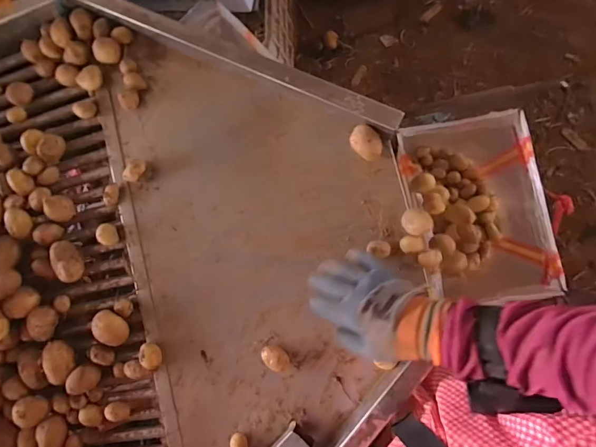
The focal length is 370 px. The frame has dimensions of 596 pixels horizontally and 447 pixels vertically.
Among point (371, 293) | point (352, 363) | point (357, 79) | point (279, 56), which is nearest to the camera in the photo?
point (371, 293)

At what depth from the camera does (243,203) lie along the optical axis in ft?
1.886

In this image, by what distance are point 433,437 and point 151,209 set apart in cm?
49.4

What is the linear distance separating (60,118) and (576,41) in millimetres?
1306

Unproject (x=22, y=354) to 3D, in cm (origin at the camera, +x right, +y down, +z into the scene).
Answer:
(-46.7, 22.3, 59.1)

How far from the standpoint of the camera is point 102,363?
1.898 feet

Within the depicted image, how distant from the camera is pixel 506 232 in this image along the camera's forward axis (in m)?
0.862

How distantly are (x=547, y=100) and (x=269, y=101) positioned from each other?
936 mm

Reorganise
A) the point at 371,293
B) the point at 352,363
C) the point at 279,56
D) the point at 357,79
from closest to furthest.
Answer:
the point at 371,293 → the point at 352,363 → the point at 279,56 → the point at 357,79

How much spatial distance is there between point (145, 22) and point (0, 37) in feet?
0.877

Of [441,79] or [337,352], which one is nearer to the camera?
[337,352]

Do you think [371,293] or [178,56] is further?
[178,56]

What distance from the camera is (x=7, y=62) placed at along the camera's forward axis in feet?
1.970

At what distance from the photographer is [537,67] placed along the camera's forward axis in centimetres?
112.3

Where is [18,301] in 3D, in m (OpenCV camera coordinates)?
(-0.469, 0.131, 0.585)

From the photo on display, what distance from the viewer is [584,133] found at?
1.125 metres

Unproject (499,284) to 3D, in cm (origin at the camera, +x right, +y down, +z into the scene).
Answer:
(42.4, 12.9, 83.8)

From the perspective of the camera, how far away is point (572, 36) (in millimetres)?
1100

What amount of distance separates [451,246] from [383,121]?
20.7cm

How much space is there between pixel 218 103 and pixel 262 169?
4.83 inches

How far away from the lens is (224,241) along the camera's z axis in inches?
22.70

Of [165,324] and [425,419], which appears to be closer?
[425,419]

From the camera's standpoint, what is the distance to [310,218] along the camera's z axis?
0.563m
